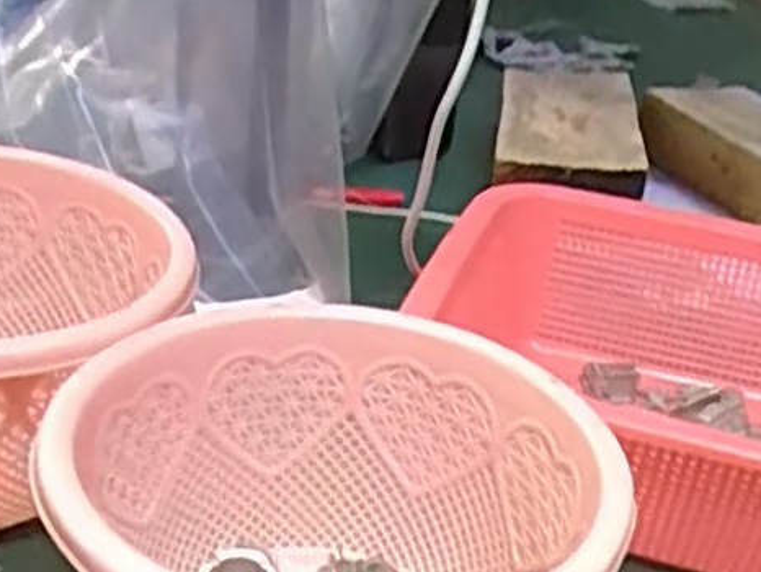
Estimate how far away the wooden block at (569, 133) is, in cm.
74.6
